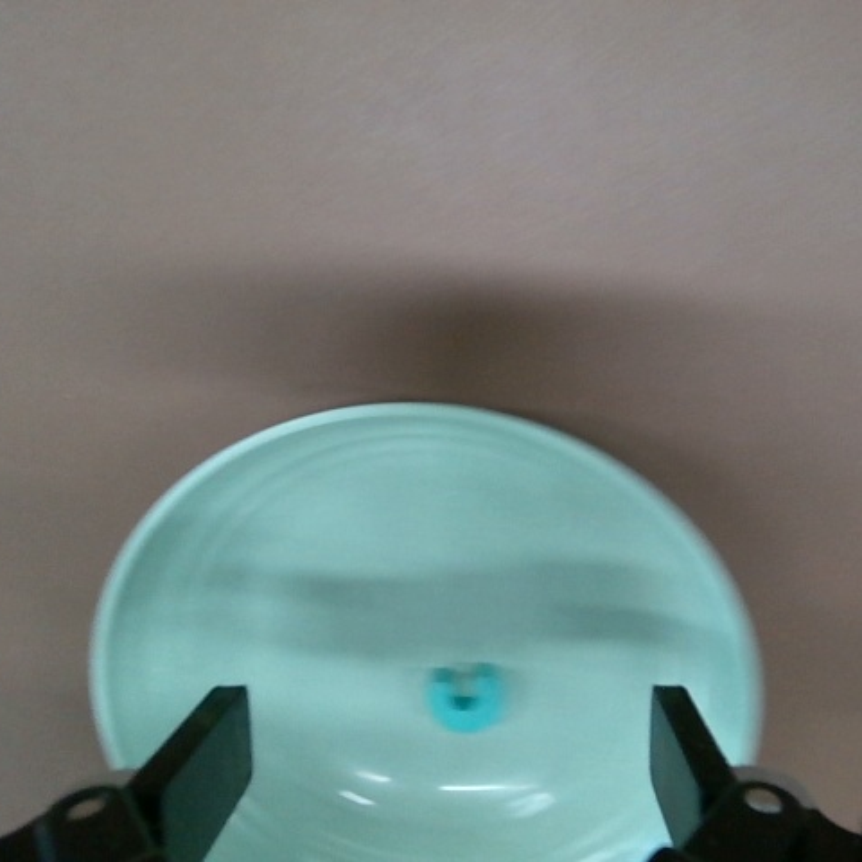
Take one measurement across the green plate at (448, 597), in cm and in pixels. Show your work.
Real span: about 18.8 cm
Edge pixels: (94, 633), (751, 633)
Apparent span = 751 - 94 = 657 px
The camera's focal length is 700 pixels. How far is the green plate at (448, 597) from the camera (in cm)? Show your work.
Distance from the camera = focal length * real span / apparent span = 700 * 18.8 / 657 = 20.0 cm
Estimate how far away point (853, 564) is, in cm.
21.6
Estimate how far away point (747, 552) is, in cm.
21.6
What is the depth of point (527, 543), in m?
0.21
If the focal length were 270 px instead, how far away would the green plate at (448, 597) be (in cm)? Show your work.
Distance from the camera = focal length * real span / apparent span = 270 * 18.8 / 657 = 7.7 cm
